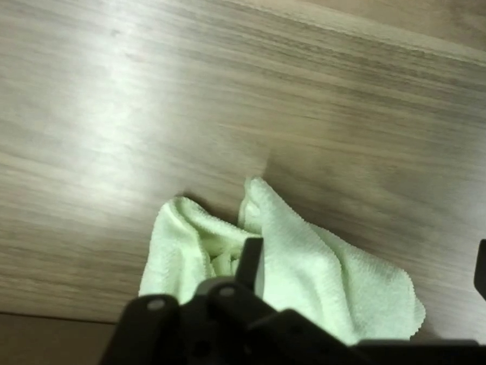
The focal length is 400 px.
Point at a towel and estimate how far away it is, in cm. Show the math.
Location: (349, 290)
Opposite edges: (154, 225), (413, 287)
Span in the image = √((413 − 154)² + (287 − 225)²) = 266 px
Real span ≈ 17.6 cm
Depth = focal length × real span / span in the image = 400 × 17.6 / 266 = 26.5 cm
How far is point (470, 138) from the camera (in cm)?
29.3
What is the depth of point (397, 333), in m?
0.247
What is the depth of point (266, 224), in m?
0.249
